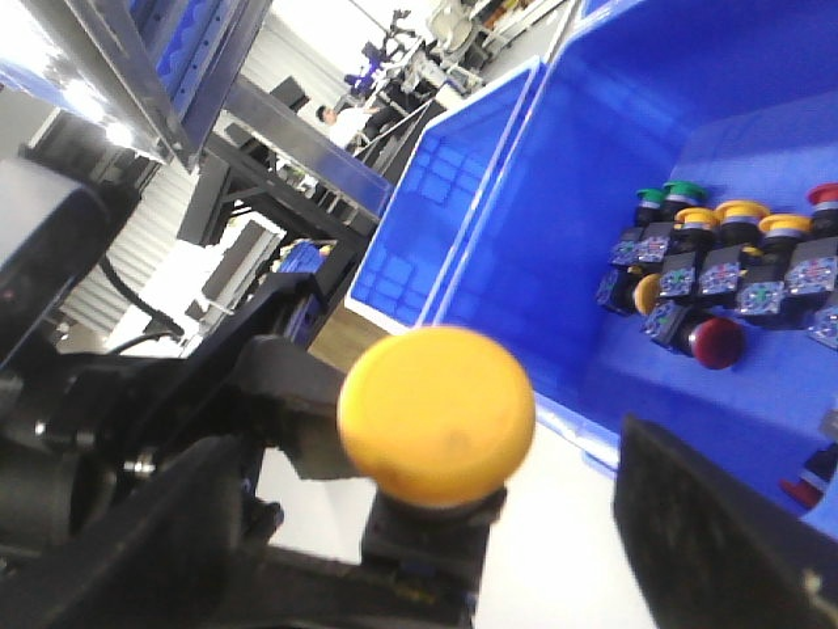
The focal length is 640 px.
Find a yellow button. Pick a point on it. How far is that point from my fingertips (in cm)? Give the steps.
Where the fingertips would meet: pixel (431, 476), depth ≈ 11.7 cm
Yellow button: pixel (437, 402), depth ≈ 12.2 cm
Forward = object depth − fingertip depth = 12.2 − 11.7 = 0.5 cm
Right of the fingertips ≈ 0.1 cm
Down from the fingertips ≈ -1.2 cm
Distance = √(forward² + right² + down²) = √(0.5² + 0.1² + (-1.2)²) = 1.3 cm
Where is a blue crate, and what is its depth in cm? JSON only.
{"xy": [461, 151], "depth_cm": 102.6}
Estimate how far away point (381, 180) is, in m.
1.059
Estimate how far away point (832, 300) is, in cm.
39.0
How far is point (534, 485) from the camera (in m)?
0.632
